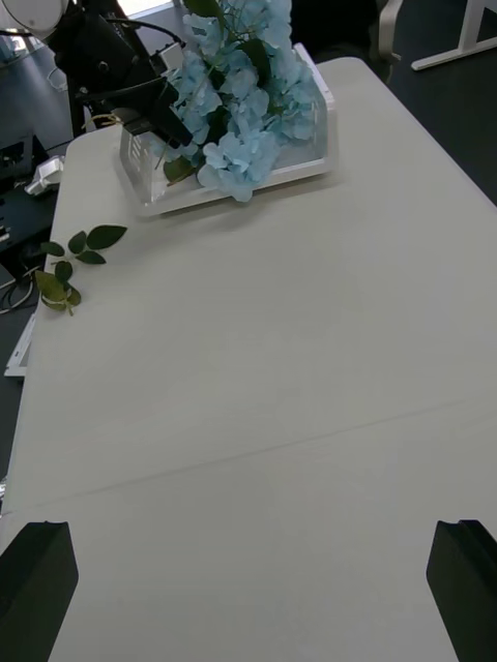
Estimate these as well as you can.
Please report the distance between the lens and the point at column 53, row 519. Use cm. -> 45.4 centimetres
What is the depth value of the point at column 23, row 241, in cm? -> 185.3 centimetres
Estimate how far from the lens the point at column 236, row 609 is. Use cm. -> 37.0 centimetres
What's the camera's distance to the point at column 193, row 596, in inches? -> 15.1 inches
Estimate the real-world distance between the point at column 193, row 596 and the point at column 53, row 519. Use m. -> 0.185 metres
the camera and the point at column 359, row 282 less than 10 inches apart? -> no
